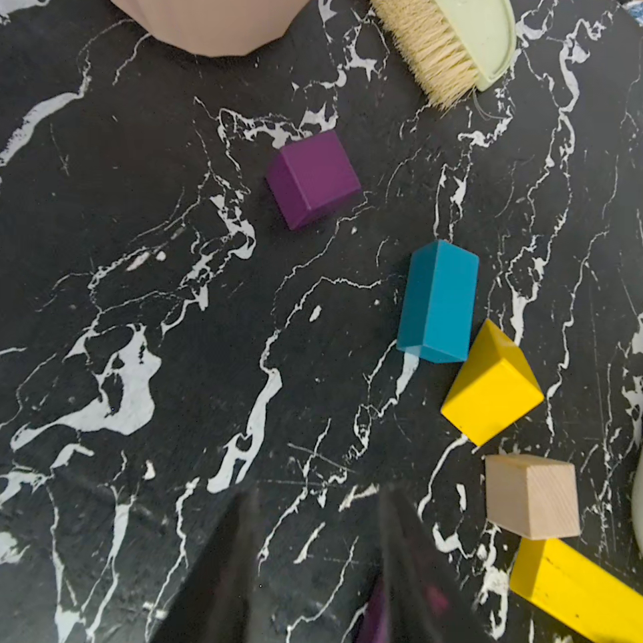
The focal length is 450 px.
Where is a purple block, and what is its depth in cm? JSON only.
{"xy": [312, 176], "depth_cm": 19.6}
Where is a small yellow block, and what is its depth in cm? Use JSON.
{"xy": [565, 585], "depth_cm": 21.1}
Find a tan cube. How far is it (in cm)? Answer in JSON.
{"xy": [530, 487], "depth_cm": 20.0}
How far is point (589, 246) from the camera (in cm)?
28.8
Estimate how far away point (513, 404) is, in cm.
21.5
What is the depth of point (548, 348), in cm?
25.8
